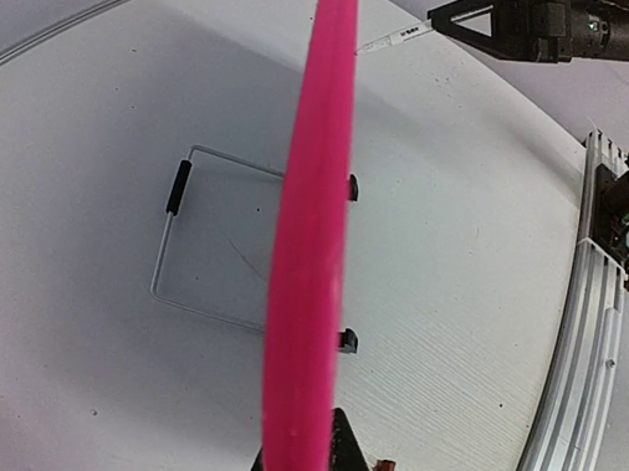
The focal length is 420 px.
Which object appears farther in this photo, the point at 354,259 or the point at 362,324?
the point at 354,259

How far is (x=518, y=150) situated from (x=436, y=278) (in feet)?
0.982

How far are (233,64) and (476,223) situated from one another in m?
0.349

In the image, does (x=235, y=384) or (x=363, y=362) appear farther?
(x=363, y=362)

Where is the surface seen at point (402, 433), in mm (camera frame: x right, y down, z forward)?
(73, 167, 326)

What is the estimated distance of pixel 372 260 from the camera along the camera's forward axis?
40.1 centimetres

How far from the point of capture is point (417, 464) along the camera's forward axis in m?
0.315

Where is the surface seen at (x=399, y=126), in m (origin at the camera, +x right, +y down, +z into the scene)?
(0.107, -0.137, 0.513)

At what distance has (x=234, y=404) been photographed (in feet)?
0.985

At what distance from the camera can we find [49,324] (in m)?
0.281

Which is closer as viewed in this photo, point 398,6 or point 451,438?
point 451,438

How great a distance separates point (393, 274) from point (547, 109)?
0.533m

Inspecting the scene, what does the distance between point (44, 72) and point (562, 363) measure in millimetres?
671

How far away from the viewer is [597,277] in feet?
1.582

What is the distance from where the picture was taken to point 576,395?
1.246ft

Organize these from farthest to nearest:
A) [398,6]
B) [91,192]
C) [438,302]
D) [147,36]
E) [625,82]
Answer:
[398,6]
[625,82]
[147,36]
[438,302]
[91,192]

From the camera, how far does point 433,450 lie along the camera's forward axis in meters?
0.324

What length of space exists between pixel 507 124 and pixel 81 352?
634 millimetres

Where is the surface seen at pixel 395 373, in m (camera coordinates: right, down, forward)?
(0.070, 0.120, 0.351)

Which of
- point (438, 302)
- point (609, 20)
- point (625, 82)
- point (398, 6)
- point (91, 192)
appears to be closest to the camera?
point (609, 20)

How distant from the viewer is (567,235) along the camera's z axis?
1.705 feet

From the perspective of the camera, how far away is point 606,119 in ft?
2.115

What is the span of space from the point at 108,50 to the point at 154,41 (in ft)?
0.198
